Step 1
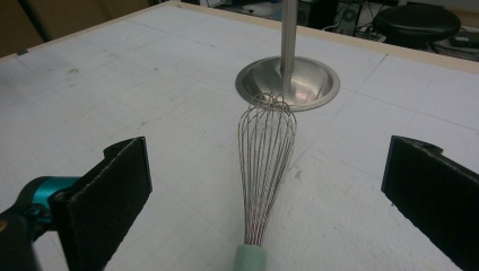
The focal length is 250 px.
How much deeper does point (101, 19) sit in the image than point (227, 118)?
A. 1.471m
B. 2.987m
A
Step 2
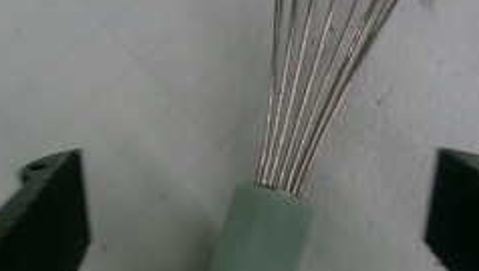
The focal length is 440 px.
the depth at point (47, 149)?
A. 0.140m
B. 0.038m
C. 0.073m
A
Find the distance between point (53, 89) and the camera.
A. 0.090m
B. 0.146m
B
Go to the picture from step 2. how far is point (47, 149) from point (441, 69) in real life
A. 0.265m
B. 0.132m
B
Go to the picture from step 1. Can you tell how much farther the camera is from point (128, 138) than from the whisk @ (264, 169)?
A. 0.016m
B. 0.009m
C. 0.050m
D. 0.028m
C
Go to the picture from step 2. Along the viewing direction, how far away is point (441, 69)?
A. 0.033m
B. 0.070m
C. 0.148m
C
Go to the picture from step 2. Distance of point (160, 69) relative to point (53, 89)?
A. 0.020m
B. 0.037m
B
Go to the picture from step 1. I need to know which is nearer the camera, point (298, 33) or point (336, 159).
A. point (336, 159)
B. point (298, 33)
A
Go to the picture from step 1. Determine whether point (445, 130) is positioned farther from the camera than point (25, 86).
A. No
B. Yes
A
